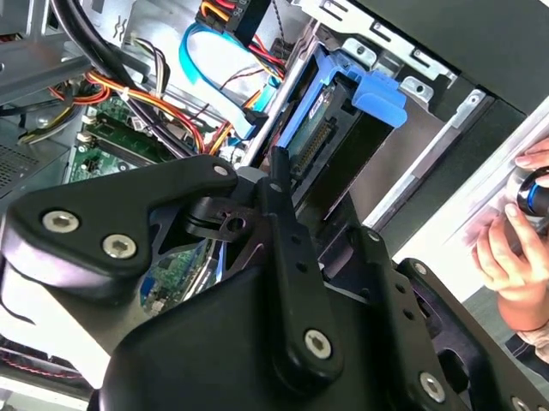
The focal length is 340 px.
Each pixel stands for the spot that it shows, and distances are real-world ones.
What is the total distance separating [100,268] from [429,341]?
7.5cm

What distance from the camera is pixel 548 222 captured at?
1.244 ft

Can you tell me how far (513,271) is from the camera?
37.2 centimetres

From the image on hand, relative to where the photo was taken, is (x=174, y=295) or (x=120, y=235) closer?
(x=120, y=235)

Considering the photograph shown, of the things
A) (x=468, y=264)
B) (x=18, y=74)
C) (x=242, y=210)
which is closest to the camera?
(x=242, y=210)

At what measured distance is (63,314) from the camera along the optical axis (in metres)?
0.064

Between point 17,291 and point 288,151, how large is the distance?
108 mm

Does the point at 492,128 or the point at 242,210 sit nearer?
the point at 242,210

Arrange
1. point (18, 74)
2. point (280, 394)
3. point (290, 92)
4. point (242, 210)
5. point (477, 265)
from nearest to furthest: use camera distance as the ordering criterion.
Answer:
point (280, 394) → point (242, 210) → point (290, 92) → point (18, 74) → point (477, 265)

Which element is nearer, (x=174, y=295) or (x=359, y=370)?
(x=359, y=370)

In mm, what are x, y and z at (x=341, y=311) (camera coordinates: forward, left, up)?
(87, -17, -28)

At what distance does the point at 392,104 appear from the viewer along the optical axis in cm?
12.2

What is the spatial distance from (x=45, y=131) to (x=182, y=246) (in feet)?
1.004

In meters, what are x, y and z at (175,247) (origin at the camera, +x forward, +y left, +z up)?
(0.101, 0.029, -0.013)

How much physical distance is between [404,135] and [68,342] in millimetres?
229

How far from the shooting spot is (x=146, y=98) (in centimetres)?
23.7

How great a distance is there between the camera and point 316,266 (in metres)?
0.087

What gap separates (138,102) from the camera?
0.830ft

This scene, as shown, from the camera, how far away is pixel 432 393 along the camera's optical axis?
0.066 meters

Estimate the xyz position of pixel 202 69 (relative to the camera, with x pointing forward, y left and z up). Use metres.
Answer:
(0.318, 0.067, 0.126)

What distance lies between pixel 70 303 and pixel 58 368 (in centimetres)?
32.3

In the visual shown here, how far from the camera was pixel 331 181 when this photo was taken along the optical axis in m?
0.137

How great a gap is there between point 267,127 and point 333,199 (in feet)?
0.234
